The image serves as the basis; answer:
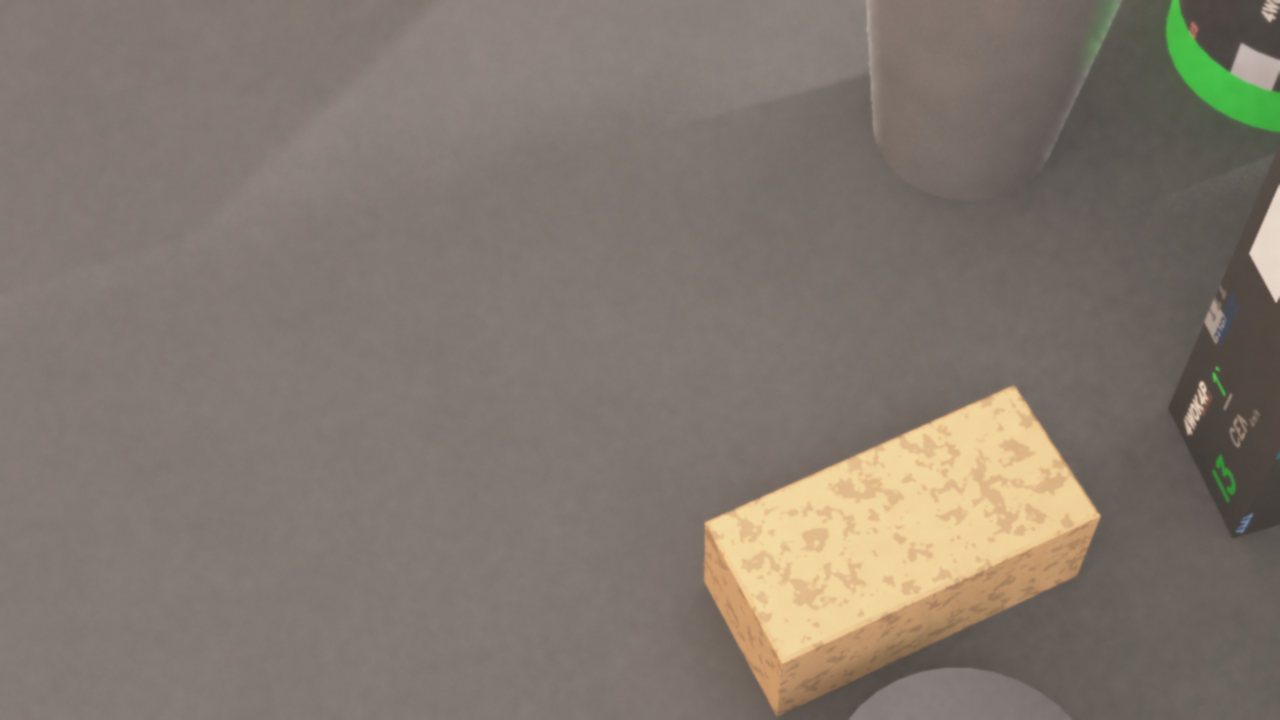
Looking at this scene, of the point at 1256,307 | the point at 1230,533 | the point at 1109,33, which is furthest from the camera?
the point at 1109,33

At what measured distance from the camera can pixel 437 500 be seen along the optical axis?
46.0 centimetres

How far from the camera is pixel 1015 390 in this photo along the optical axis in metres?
0.43

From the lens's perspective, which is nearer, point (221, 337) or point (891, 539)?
point (891, 539)

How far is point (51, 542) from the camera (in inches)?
17.98

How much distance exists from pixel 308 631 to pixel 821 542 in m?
0.12

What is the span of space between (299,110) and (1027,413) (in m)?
0.21

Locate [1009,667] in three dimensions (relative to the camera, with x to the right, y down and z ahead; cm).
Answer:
(8.1, 6.7, 43.6)

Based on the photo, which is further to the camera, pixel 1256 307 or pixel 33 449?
pixel 33 449

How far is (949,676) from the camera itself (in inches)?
16.34

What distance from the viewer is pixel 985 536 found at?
1.366 feet

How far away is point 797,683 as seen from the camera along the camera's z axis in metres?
0.42

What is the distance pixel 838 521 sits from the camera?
0.42 metres

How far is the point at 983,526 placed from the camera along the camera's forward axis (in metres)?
0.42

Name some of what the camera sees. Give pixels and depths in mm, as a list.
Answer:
- box (897,548): 416 mm

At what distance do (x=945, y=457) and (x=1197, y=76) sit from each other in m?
0.15

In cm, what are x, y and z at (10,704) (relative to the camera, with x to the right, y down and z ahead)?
(-13.8, 7.5, 43.7)

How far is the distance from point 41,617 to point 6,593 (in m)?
0.01
